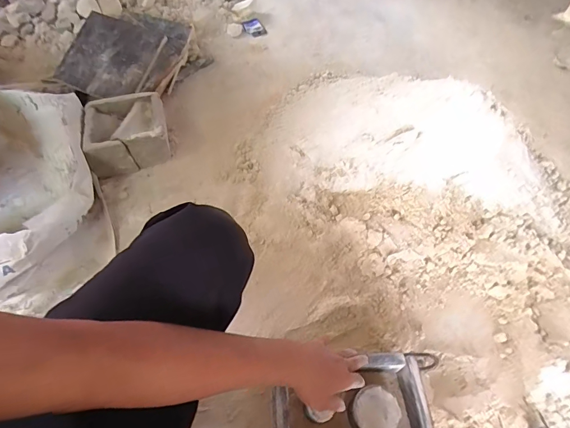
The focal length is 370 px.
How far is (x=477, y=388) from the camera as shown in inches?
27.63

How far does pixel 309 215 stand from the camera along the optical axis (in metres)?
0.89

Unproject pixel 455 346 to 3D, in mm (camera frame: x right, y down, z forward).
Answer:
(349, 270, 758)

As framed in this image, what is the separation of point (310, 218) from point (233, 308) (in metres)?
0.48

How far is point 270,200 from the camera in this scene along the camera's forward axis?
0.91m

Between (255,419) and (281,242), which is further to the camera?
(281,242)

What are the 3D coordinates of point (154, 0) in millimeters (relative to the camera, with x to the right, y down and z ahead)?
(-445, -728, 1265)

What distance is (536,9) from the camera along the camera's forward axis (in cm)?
171.2

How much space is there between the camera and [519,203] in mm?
899

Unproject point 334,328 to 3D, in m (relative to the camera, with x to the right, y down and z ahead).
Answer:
(0.101, 0.234, 0.761)

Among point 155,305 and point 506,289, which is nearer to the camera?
point 155,305

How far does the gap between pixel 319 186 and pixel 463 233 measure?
35.1cm

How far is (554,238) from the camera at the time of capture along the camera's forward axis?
0.93m

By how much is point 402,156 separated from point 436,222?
0.561ft

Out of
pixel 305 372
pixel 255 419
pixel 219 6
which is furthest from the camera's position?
pixel 219 6

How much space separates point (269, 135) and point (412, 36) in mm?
813

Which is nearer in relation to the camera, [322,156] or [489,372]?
[489,372]

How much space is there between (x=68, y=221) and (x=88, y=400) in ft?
1.79

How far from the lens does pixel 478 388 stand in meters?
0.70

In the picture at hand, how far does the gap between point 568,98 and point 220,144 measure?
1.25 metres

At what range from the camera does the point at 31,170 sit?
83.0cm

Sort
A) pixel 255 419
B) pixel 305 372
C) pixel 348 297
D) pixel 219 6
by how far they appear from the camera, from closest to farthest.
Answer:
pixel 305 372 → pixel 255 419 → pixel 348 297 → pixel 219 6

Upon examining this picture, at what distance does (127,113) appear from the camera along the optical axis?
967 mm
